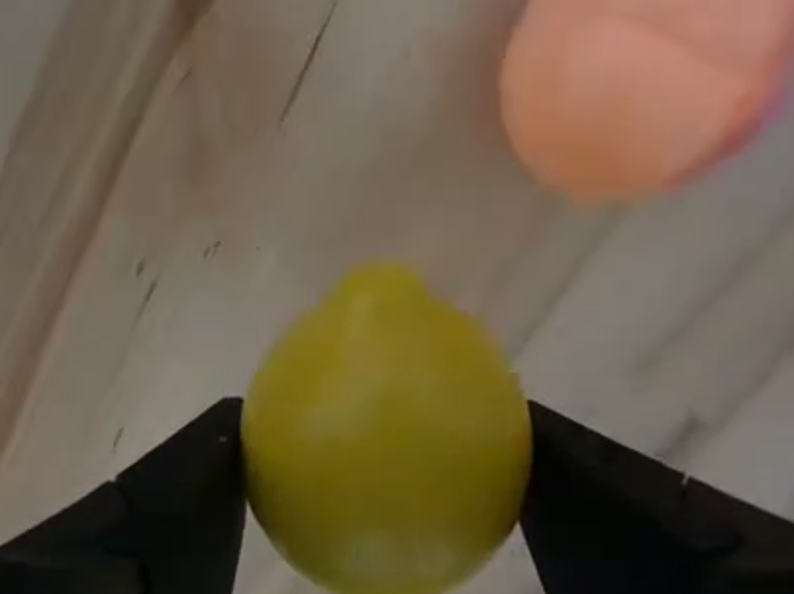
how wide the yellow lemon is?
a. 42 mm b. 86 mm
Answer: a. 42 mm
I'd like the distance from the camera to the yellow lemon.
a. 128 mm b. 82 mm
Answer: b. 82 mm
